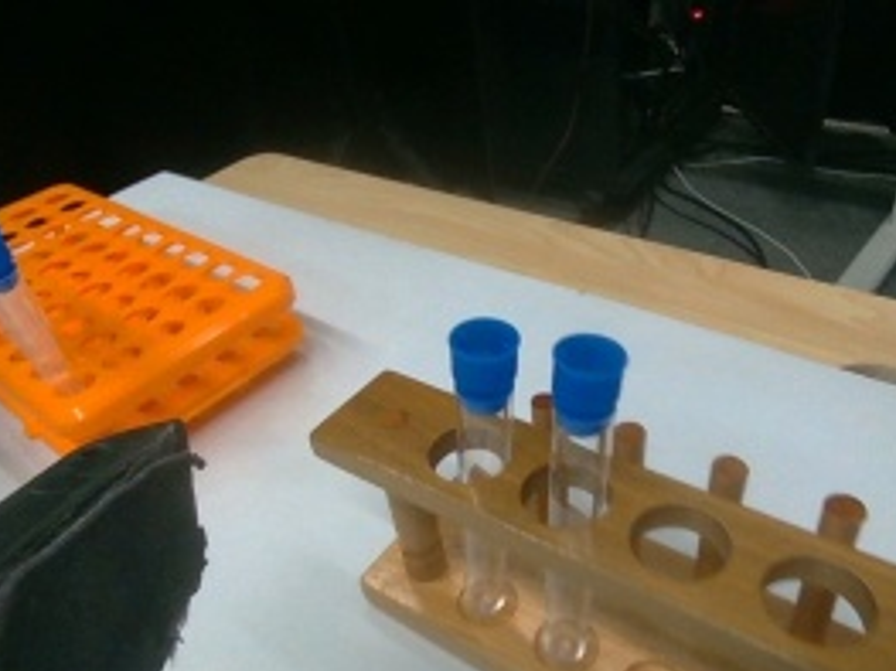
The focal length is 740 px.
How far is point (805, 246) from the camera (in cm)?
159.7
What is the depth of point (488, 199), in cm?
163.0
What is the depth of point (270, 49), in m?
1.452
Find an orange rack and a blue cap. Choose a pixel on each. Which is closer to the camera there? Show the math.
Orange rack: pixel (165, 311), depth ≈ 34.8 cm
Blue cap: pixel (482, 338), depth ≈ 17.1 cm
Compare the depths: 17.1 < 34.8
Closer: blue cap
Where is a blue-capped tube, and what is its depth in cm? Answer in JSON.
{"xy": [587, 359], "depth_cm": 16.0}
